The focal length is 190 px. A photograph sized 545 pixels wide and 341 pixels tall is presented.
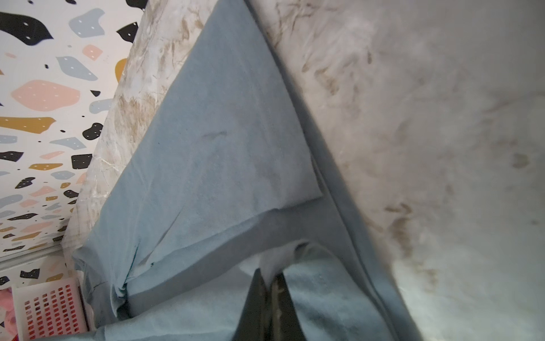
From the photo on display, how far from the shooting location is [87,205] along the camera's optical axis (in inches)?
15.80

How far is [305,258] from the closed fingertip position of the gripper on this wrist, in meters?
0.027

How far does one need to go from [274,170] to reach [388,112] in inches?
2.50

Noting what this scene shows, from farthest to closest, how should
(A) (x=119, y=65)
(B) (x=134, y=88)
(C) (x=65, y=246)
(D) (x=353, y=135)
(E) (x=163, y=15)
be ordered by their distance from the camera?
(C) (x=65, y=246)
(A) (x=119, y=65)
(B) (x=134, y=88)
(E) (x=163, y=15)
(D) (x=353, y=135)

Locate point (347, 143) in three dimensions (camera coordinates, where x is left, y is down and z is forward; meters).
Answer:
(-0.039, -0.012, 0.095)

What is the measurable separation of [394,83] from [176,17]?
18.0 centimetres

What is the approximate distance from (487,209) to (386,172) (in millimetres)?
34

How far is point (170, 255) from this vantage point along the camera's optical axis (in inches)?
7.76

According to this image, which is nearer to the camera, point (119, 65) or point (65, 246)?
point (119, 65)

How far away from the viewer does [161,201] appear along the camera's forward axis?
20.3cm

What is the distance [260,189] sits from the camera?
123 mm

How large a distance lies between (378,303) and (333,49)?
0.117 m

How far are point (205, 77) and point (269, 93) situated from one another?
63 mm

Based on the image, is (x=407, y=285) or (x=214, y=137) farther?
(x=214, y=137)

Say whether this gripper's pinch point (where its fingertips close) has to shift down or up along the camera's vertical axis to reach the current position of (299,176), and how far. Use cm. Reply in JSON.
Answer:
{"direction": "up", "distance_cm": 4.6}

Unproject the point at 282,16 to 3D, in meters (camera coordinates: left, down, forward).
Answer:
(-0.008, -0.081, 0.108)

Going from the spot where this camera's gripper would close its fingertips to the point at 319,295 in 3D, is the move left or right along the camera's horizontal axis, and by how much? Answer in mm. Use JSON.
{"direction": "right", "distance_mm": 30}

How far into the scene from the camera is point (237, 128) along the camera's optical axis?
0.130 metres

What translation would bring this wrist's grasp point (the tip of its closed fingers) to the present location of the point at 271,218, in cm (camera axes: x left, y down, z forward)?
(-0.3, -2.1, 2.7)

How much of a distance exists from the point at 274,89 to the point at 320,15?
40mm

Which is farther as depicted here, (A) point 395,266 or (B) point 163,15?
(B) point 163,15

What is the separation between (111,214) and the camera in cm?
31.1

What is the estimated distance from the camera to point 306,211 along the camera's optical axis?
10.9 cm

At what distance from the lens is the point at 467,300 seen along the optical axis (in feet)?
0.245

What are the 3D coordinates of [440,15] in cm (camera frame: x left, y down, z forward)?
(-6.5, -5.4, 7.2)

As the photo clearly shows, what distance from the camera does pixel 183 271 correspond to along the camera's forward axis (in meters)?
0.183

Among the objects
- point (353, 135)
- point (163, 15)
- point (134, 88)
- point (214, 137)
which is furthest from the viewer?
point (134, 88)
